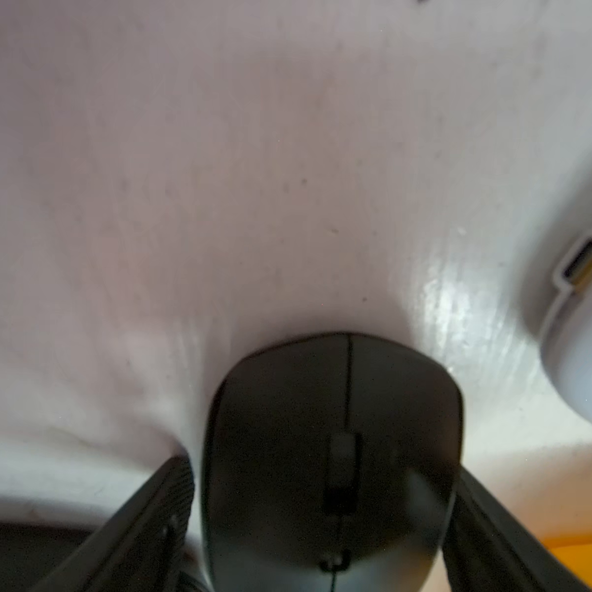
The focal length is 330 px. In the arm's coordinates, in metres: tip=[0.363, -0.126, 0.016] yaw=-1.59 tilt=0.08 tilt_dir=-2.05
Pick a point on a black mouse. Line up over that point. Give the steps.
Black mouse: pixel (332, 405)
Going straight down, the gripper lands at: (308, 478)
Error right in the image ≈ 0.004 m
Error up in the image ≈ 0.036 m
Image right, in the arm's axes = (cos(yaw), sin(yaw)) = (cos(-1.59), sin(-1.59)) = (-0.019, -1.000)
Image up, in the arm's axes = (-sin(yaw), cos(yaw)) = (1.000, -0.019)
Move = error right * image right + error up * image up = 0.004 * (-0.019, -1.000) + 0.036 * (1.000, -0.019) = (0.036, -0.005) m
Target = tip + move = (0.363, -0.126) + (0.036, -0.005) = (0.399, -0.131) m
Distance to move = sqrt(0.036^2 + (-0.005)^2) = 0.036 m
Lined up before the move (within 0.02 m)? 0.036 >= 0.02, so no
